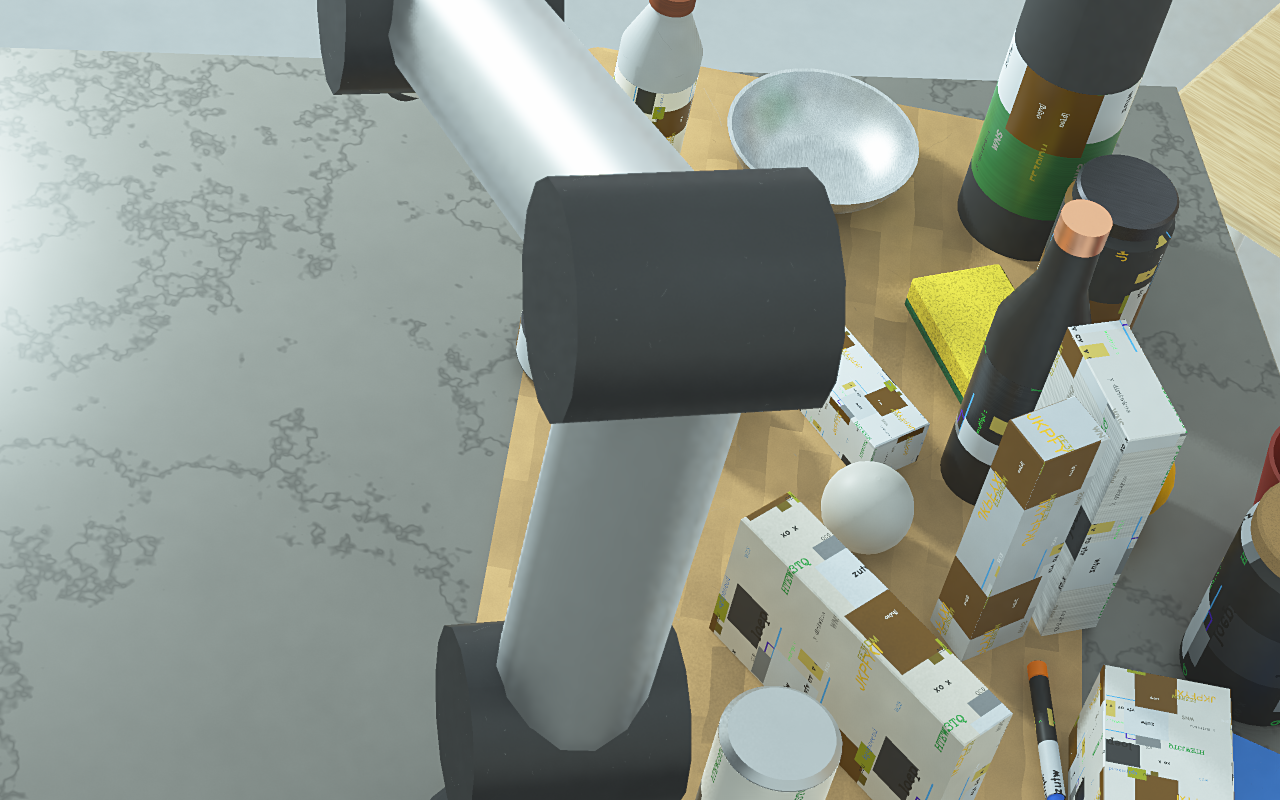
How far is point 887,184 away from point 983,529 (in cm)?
37.8

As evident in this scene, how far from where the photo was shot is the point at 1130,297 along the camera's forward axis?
1764 mm

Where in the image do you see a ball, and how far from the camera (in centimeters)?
(867,507), 163.1 centimeters

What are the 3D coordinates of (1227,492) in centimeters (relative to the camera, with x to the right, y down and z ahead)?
(37.9, 6.0, 175.6)

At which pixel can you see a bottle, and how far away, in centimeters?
(1024, 345), 160.8 centimeters

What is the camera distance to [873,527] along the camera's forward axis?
5.360 feet

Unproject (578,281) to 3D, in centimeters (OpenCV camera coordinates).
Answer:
(-2.3, -4.5, 103.0)

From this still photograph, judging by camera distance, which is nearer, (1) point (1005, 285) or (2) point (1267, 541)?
(2) point (1267, 541)

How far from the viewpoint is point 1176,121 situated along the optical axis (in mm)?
1990

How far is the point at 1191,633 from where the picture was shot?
1.635 metres

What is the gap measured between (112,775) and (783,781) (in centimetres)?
37.2

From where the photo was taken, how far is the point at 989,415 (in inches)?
65.20

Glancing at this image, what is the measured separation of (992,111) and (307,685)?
614 mm

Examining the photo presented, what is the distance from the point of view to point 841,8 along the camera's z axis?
338.3cm

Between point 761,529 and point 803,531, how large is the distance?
0.024 m

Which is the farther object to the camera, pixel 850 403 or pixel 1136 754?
pixel 850 403

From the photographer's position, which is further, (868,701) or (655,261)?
(868,701)

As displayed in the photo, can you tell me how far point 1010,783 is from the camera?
5.173 ft

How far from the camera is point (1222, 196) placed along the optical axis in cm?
257.1
